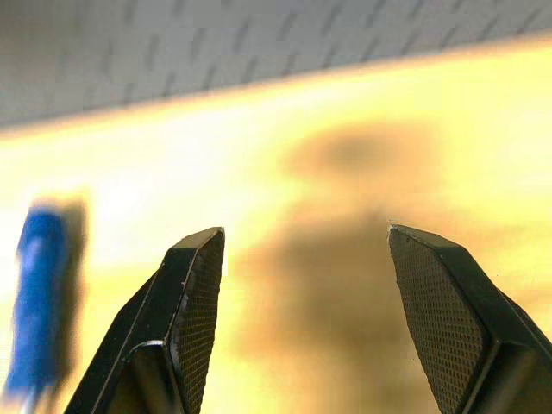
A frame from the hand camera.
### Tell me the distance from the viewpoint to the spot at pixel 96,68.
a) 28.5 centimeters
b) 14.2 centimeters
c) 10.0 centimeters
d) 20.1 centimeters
d)

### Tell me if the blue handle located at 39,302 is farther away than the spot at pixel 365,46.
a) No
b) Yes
a)

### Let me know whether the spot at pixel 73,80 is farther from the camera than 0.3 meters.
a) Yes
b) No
b)

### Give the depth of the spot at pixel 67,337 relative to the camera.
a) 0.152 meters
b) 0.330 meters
a)

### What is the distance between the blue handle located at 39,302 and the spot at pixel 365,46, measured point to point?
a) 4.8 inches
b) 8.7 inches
b)

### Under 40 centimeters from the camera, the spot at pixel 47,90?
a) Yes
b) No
a)

